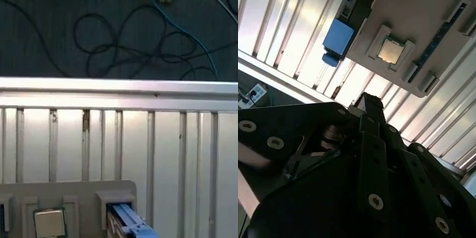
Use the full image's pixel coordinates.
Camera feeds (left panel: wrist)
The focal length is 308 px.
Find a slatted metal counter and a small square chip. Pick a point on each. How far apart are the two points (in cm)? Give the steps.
Slatted metal counter: pixel (233, 188), depth ≈ 38.0 cm
Small square chip: pixel (49, 225), depth ≈ 35.0 cm
Gap in the image plane ≈ 23.0 cm
Depth gap = 38.0 − 35.0 = 3.0 cm
Total distance = √(gap in the image plane² + depth gap²) = √(23.0² + 3.0²) = 23.2 cm
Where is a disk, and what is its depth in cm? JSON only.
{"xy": [124, 228], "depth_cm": 24.6}
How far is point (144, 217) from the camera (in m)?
0.373
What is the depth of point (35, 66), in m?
1.198
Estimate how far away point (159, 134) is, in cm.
37.6
